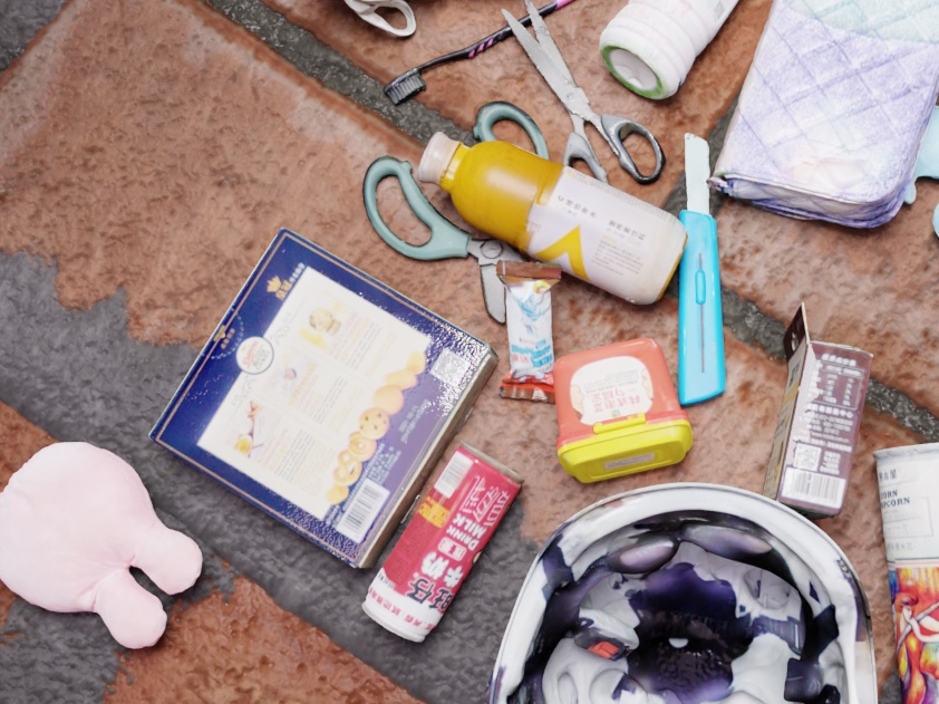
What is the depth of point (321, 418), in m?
0.71
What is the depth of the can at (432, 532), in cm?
71.0
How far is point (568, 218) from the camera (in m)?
0.68
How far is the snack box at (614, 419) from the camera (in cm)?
70.3
